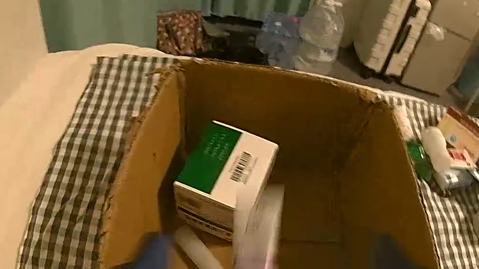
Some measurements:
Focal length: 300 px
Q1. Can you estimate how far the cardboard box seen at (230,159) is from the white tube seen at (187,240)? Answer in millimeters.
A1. roughly 99 mm

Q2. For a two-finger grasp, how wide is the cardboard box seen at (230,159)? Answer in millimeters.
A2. Close to 76 mm.

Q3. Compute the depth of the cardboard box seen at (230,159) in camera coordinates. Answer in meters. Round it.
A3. Roughly 0.29 m from the viewpoint.

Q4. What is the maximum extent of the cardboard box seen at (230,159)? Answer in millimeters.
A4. Probably 111 mm.

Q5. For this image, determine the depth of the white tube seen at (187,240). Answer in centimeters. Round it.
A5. I'd estimate 30 cm.

